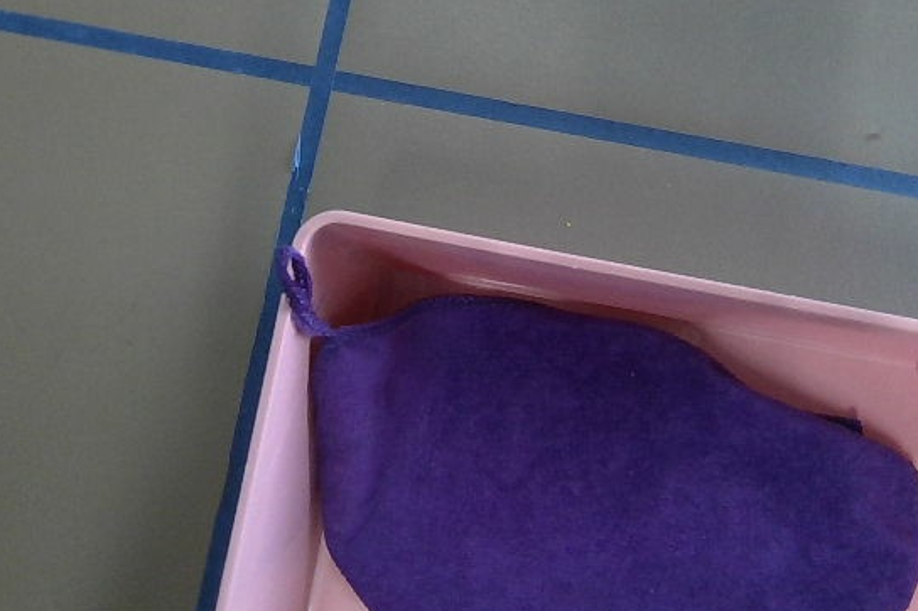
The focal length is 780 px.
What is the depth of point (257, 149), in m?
0.374
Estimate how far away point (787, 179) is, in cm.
37.0
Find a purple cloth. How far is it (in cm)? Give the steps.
Pixel: (554, 483)
Endpoints: (319, 478), (917, 478)
Span in the image = 917 − 319 = 598 px
Physical span ≈ 25.9 cm
Depth = focal length × physical span / span in the image = 780 × 25.9 / 598 = 33.8 cm
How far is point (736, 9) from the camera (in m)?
0.378
